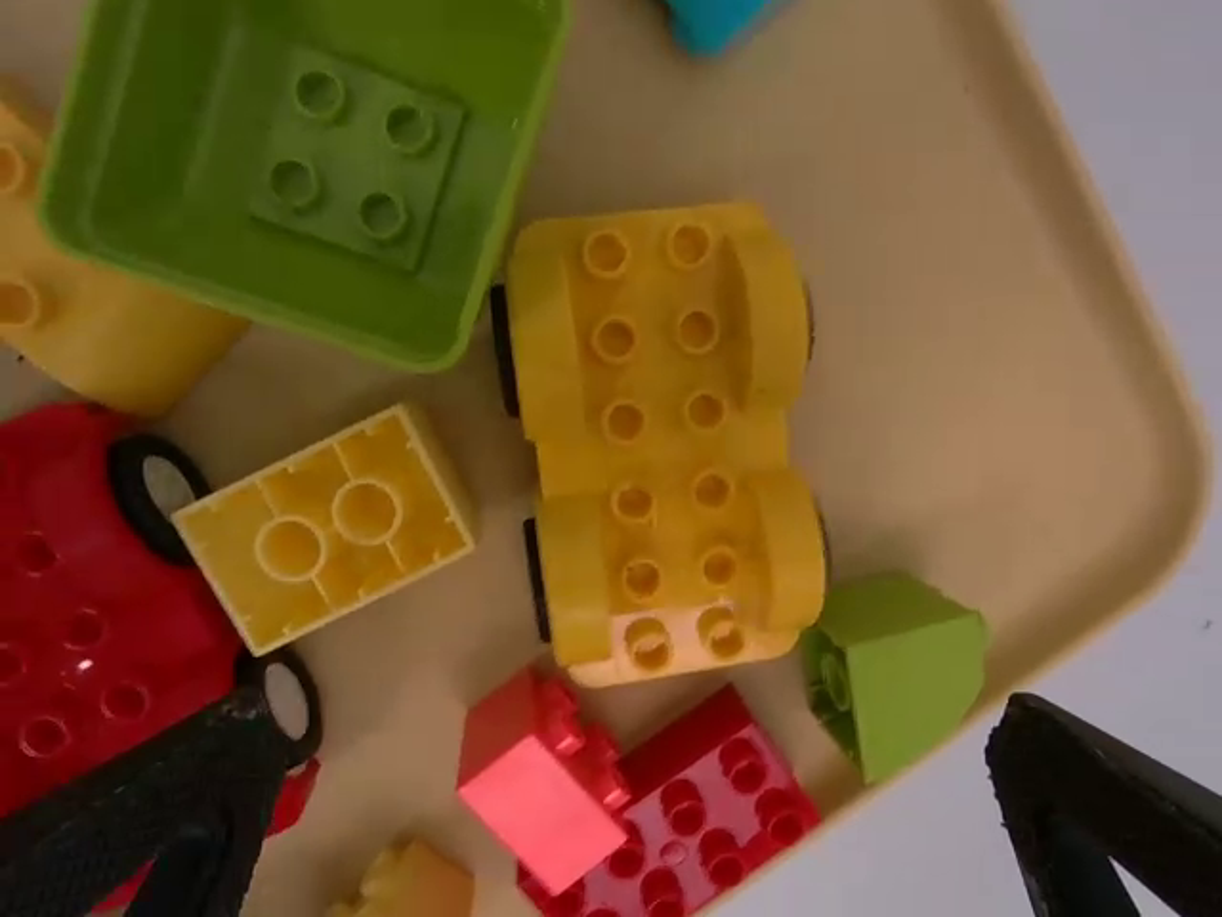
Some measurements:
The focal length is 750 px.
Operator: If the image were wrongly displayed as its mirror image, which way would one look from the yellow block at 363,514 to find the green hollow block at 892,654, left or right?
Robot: left
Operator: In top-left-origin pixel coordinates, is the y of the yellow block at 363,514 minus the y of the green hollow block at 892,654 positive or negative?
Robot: negative
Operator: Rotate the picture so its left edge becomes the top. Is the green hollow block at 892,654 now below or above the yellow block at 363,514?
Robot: below
